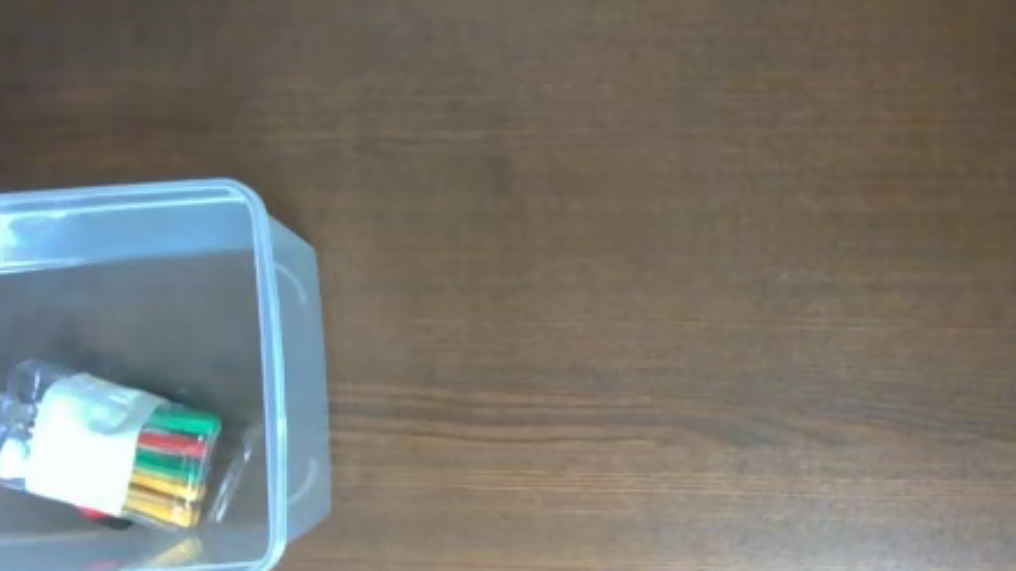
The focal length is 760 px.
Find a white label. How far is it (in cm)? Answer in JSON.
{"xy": [96, 411], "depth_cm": 40.2}
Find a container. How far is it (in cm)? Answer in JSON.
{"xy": [133, 283], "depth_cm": 45.2}
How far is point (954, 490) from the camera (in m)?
0.426
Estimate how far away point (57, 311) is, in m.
0.453
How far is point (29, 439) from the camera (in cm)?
41.4
